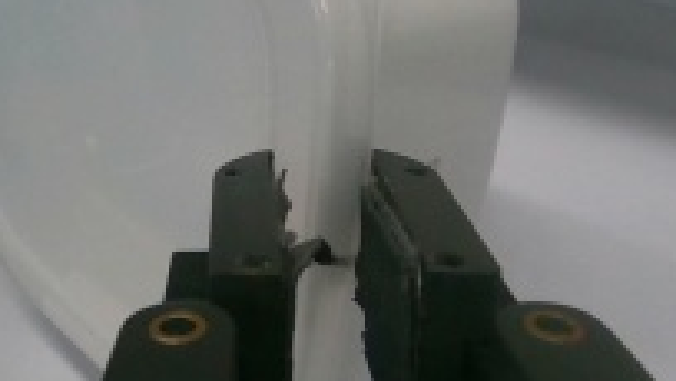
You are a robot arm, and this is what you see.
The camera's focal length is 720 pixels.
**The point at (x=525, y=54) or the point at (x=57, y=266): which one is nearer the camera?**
The point at (x=57, y=266)

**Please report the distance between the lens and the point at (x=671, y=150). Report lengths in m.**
About 0.187 m

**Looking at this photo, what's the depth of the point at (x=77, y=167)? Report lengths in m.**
About 0.166 m

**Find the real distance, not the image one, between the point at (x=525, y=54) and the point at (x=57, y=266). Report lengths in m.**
About 0.144 m

